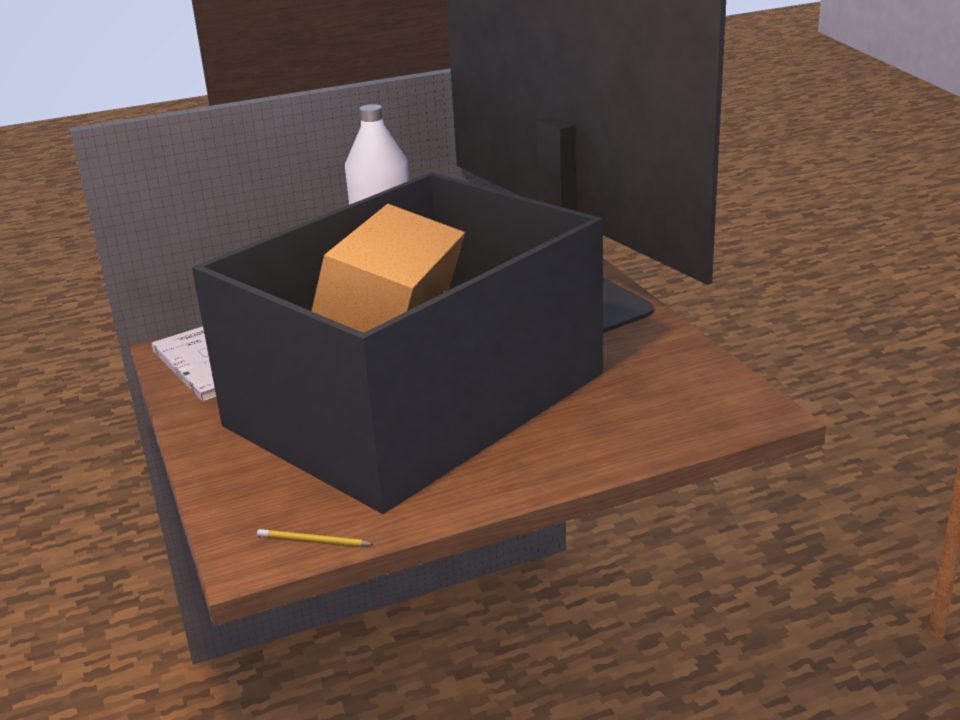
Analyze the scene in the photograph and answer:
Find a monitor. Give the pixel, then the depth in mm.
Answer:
(598, 118), 1504 mm

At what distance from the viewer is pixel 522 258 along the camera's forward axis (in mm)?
1316

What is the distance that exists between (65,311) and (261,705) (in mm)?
1887

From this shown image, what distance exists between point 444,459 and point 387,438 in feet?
0.353

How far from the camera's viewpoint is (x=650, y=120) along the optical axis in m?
1.416

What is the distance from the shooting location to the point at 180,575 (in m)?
2.020

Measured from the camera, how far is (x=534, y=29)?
1.565 metres

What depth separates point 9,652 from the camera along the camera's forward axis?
2.170 metres

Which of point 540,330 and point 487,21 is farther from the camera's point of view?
point 487,21

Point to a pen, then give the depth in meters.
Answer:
(312, 538), 1.224 meters

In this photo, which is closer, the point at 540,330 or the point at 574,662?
the point at 540,330

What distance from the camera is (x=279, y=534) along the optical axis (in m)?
1.233

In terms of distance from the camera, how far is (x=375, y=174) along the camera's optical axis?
1.567 meters

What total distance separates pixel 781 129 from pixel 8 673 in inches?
144.08

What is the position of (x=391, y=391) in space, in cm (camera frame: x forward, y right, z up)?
(121.5, -9.4, -3.4)

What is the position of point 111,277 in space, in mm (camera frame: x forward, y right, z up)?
(1742, -562, 126)

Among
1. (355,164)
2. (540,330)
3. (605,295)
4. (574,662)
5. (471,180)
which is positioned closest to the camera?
(540,330)

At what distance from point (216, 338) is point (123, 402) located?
5.701 ft

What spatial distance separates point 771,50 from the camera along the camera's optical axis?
5.813 m
